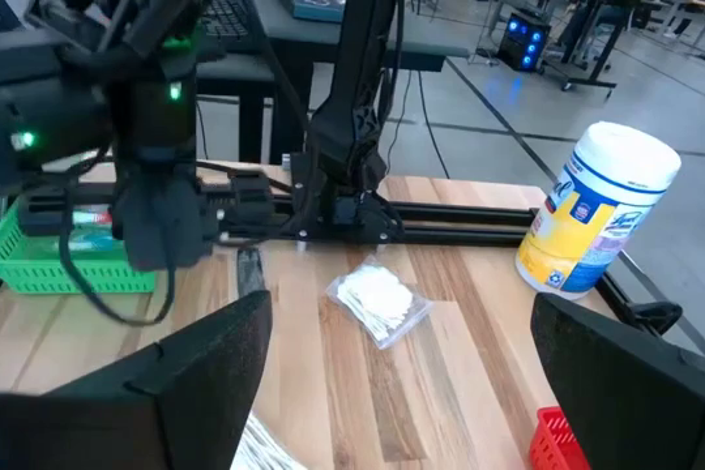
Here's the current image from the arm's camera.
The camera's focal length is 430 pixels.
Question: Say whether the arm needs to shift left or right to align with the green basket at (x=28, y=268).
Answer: left

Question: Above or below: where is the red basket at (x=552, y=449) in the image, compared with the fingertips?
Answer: below

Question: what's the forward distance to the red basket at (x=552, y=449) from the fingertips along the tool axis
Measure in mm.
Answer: 170 millimetres

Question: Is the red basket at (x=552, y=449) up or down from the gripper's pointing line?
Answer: down

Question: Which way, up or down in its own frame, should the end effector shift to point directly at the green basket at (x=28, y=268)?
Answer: down

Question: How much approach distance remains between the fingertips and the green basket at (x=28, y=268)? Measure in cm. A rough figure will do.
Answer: 26 centimetres

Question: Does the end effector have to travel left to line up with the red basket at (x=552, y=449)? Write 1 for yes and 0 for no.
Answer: 0

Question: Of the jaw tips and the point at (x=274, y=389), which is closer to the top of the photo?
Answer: the jaw tips

